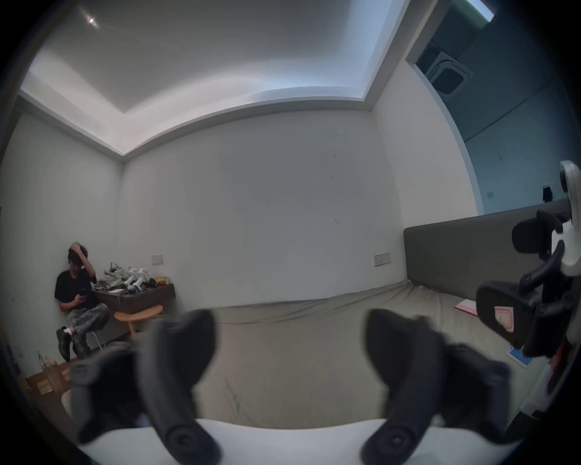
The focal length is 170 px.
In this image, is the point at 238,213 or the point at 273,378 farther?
the point at 238,213

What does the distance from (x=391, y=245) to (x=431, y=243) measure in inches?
16.74

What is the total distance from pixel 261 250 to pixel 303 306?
57.5 cm

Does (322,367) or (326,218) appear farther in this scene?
(326,218)

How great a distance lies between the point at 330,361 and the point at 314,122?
191.0cm

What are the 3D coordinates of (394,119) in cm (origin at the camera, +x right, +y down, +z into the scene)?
(97.7, -107.6, 119.7)

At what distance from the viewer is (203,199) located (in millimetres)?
1464

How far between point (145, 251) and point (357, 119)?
2729 millimetres

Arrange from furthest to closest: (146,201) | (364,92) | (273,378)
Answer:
(146,201)
(364,92)
(273,378)

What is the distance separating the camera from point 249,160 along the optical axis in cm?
148.5

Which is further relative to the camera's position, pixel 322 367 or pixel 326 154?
pixel 326 154

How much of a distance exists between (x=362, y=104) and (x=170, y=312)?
3.017 metres

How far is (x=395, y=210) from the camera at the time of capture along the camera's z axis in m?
1.442

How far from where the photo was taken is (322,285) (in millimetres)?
1408

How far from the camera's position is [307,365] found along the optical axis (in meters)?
0.577

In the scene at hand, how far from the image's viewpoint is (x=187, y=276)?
142.0 centimetres

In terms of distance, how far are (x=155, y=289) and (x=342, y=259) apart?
169.2 centimetres

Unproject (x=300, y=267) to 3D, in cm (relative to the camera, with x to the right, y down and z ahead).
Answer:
(8.5, 29.0, 142.0)

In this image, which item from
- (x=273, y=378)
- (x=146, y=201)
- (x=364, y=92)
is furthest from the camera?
(x=146, y=201)

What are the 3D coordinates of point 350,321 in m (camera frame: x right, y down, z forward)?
(0.358, 0.532, 0.902)

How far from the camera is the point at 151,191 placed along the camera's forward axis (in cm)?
147.8

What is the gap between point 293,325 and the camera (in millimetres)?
979

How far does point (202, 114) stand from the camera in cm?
142.0
